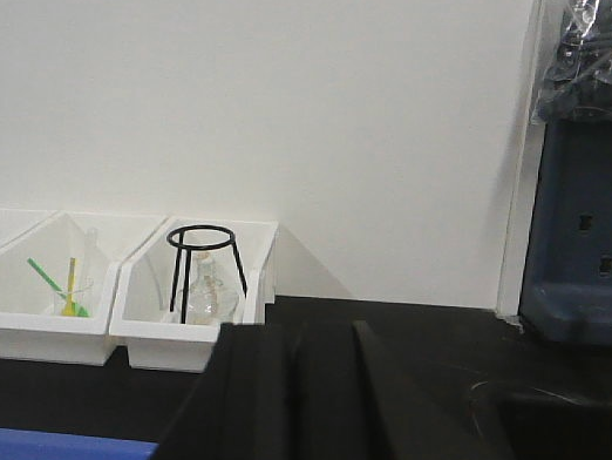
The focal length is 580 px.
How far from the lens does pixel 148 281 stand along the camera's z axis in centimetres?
69.6

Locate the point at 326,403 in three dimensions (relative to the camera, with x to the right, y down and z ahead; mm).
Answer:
(3, 26, 90)

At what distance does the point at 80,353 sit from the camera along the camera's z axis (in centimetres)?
64.8

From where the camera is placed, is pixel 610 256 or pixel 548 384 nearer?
pixel 548 384

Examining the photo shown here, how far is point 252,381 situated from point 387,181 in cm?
70.6

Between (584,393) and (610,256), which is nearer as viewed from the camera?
(584,393)

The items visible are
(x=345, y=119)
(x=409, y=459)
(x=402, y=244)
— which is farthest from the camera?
(x=402, y=244)

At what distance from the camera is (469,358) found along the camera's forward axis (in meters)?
0.702

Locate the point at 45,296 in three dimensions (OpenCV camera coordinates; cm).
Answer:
(-33.6, 8.5, 74.2)

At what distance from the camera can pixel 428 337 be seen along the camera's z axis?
2.453ft

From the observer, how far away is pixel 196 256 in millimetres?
674

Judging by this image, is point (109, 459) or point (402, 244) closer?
point (109, 459)

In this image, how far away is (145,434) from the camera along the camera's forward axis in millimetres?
549

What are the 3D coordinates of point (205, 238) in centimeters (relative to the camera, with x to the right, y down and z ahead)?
(-12.7, 1.1, 72.6)

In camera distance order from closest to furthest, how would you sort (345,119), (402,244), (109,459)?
(109,459), (345,119), (402,244)

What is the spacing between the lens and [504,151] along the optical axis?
2.496 feet

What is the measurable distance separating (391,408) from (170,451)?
0.103ft

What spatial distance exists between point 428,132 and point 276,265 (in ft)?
0.923

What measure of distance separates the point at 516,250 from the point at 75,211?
616mm

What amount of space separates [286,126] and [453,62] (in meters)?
0.225

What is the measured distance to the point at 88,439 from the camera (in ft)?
1.609

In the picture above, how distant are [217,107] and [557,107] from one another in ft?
1.354

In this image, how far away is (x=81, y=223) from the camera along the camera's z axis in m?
0.819
